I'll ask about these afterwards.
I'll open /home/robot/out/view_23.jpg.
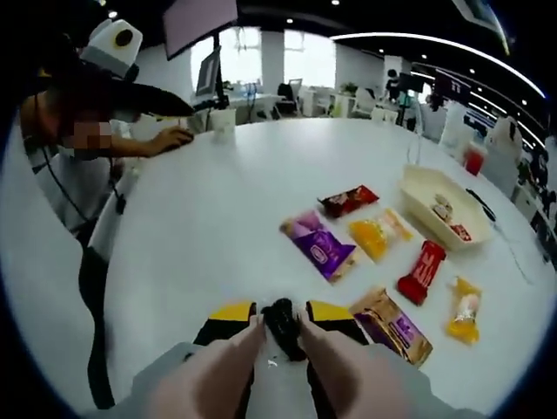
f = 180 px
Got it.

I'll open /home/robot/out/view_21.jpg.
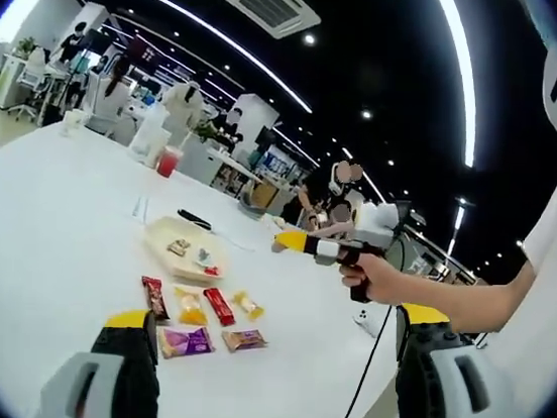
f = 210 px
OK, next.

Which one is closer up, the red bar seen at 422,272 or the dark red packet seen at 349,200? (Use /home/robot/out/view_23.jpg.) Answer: The red bar.
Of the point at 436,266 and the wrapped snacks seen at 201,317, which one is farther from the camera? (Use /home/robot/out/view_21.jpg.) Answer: The point at 436,266.
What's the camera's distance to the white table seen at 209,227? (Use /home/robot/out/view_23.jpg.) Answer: 20.7 cm.
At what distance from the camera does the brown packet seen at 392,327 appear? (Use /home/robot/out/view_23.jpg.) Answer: 10.1 cm.
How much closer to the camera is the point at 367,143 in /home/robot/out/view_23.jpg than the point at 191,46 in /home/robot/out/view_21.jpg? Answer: 354.4 cm.
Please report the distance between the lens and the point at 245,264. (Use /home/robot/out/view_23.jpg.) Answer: 16.9 cm.
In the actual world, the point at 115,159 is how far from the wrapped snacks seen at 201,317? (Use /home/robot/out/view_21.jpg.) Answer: 70.0 cm.
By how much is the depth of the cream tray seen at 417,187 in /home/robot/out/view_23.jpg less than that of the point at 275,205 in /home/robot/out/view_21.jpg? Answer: 484.8 cm.
